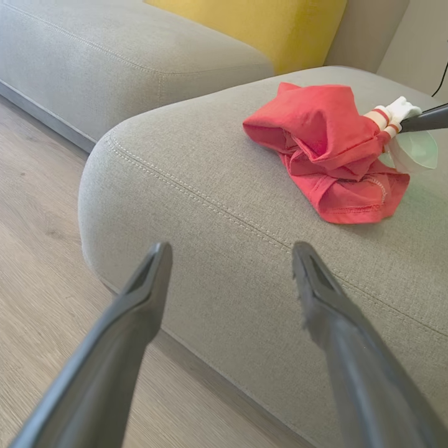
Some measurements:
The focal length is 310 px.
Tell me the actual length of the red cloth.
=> 18.6 cm.
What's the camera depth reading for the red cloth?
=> 28.7 cm.
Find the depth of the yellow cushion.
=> 93.1 cm.
